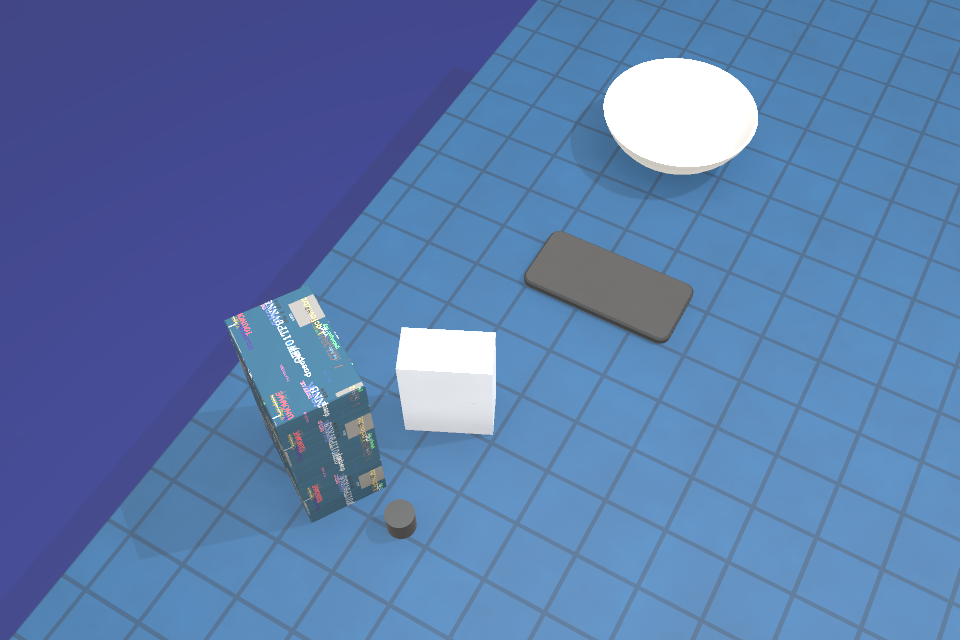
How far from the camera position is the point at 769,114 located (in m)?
1.036

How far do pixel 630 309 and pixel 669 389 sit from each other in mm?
82

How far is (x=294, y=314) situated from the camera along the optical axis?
0.713m

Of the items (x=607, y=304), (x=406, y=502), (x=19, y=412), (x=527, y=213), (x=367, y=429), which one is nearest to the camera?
(x=367, y=429)

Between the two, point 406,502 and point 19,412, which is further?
point 19,412

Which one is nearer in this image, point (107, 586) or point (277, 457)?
point (107, 586)

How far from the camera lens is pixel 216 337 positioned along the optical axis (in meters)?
1.642

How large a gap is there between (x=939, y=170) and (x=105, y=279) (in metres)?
1.298

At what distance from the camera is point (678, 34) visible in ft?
3.632

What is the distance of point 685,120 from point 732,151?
7.4 centimetres

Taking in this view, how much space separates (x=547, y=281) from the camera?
91.1 cm

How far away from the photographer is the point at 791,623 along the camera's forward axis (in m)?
0.742

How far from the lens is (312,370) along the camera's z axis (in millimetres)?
687

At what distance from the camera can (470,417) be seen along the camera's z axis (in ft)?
2.662

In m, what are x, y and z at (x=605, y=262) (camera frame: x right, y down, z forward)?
(0.114, -0.052, 0.922)

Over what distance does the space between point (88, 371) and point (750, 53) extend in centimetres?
110.8

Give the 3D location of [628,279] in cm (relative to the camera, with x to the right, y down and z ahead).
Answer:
(13.3, -3.6, 91.1)
